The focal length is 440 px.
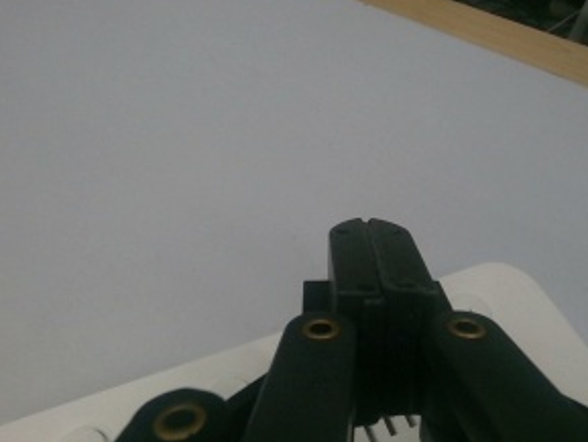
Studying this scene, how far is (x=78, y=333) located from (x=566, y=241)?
225mm

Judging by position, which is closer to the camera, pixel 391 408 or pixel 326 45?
pixel 391 408

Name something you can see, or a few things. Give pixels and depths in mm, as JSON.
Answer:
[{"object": "strip", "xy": [517, 300], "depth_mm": 153}]

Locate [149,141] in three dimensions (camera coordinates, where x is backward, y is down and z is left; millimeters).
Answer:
(-255, -45, 81)

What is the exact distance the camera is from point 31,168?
241 mm

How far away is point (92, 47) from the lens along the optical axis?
319 millimetres

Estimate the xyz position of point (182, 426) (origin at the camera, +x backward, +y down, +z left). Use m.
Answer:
(-0.053, 0.024, 0.013)

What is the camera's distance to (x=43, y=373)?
170 mm

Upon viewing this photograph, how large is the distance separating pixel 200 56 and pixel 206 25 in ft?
0.144

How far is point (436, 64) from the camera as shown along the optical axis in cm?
30.8

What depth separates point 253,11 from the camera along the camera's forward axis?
0.357 metres

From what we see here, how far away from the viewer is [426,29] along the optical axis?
341mm

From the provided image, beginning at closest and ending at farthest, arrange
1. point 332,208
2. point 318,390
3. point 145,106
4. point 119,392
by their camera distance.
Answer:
point 318,390 → point 119,392 → point 332,208 → point 145,106

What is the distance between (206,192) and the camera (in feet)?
0.753

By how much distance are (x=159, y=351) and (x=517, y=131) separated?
9.14 inches

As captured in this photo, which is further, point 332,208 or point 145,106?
point 145,106

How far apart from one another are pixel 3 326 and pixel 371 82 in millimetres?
242

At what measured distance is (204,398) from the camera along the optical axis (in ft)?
0.185
